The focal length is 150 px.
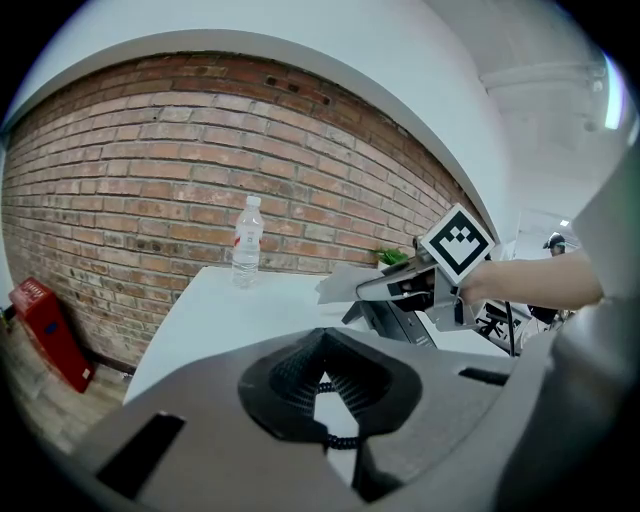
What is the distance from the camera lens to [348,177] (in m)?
0.506

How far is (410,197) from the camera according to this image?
0.643 m

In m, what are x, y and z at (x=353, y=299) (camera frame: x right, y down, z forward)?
(0.056, 0.077, 0.254)

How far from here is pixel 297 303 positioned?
0.367m

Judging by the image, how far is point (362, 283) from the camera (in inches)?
9.55

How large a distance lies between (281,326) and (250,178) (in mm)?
408

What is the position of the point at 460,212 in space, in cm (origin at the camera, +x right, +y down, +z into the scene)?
(15.2, -4.7, 12.7)

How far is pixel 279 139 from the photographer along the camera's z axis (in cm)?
38.7

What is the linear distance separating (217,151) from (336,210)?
426 millimetres

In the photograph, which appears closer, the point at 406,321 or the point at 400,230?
the point at 406,321

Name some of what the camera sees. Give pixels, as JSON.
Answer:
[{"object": "coiled cord", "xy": [337, 440]}]

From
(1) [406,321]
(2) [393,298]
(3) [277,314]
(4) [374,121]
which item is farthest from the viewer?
(4) [374,121]

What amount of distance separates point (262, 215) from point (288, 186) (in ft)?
0.399

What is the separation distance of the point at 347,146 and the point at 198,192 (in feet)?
1.669

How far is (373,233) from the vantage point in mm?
619

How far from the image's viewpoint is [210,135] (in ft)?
1.012

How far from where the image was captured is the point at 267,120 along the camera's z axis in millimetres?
354

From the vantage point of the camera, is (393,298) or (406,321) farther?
(406,321)
